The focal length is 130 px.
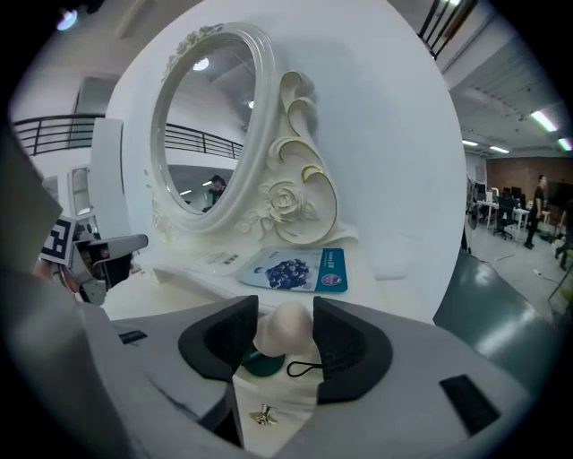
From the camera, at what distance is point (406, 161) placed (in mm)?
181

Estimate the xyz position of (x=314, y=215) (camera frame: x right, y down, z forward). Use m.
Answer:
(0.046, -0.022, 0.219)

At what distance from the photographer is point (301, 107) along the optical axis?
17.0 cm

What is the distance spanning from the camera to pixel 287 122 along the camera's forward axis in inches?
7.35

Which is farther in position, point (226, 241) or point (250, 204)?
point (226, 241)

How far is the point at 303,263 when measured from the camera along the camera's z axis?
20.0 cm

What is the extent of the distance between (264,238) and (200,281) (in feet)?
0.462

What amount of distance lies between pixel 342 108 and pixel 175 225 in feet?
1.706

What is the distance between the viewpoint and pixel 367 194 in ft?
0.713

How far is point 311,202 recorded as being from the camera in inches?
8.50

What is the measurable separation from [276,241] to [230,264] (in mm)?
95

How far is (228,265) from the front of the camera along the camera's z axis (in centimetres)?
22.4

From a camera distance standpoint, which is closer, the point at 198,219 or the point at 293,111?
the point at 293,111

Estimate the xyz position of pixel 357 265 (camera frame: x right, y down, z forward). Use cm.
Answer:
(9.8, 5.1, 17.1)

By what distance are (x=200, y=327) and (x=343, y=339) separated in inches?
3.10

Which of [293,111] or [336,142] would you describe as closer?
[293,111]

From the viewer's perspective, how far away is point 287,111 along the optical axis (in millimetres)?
177
